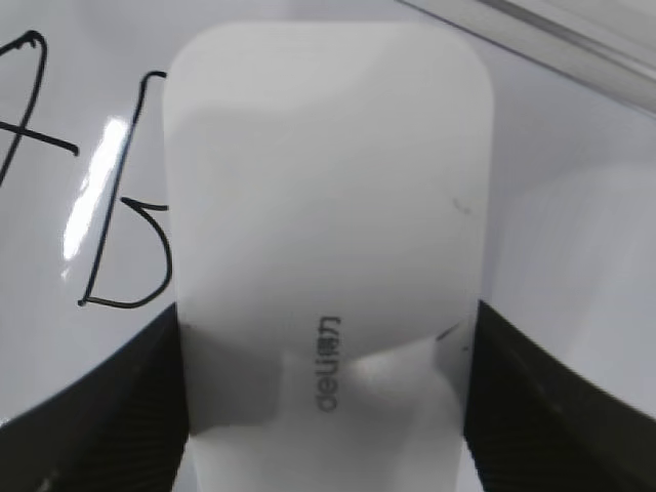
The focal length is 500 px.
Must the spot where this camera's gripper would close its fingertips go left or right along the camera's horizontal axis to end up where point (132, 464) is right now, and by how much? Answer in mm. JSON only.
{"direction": "left", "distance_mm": 30}

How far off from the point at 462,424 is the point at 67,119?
0.170 meters

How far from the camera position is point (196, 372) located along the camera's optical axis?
10.2 centimetres

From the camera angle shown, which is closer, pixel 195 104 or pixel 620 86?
pixel 195 104

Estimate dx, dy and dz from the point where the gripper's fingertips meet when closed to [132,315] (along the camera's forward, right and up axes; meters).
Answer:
(0.073, -0.075, -0.008)

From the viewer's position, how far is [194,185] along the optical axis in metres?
0.095

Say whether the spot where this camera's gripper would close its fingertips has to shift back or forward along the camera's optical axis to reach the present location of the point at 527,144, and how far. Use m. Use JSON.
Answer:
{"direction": "forward", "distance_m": 0.047}

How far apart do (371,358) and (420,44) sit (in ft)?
0.198

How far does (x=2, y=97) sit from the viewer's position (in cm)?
19.0

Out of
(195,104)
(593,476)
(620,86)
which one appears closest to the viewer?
(593,476)

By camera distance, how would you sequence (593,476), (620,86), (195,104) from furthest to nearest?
1. (620,86)
2. (195,104)
3. (593,476)

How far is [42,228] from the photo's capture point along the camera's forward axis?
0.195 meters

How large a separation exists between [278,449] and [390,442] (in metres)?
0.023

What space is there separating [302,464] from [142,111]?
0.137 meters

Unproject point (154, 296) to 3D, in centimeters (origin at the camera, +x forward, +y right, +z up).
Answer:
(19.3, -6.7, -2.7)

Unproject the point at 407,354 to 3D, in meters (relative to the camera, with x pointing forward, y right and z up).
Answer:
(0.100, 0.015, -0.025)

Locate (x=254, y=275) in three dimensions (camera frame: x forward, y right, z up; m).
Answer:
(0.097, -0.015, -0.009)

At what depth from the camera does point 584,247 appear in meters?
0.169

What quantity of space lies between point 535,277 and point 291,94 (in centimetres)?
11.8

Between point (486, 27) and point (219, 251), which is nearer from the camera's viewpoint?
point (219, 251)

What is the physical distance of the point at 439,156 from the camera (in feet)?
0.312

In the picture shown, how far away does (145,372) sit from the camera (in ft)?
0.283

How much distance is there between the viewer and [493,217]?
0.565 feet

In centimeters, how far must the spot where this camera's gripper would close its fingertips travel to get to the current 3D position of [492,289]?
7.8

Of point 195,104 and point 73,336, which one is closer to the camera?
point 195,104

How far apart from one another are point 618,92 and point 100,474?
173mm

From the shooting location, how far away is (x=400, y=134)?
0.308ft
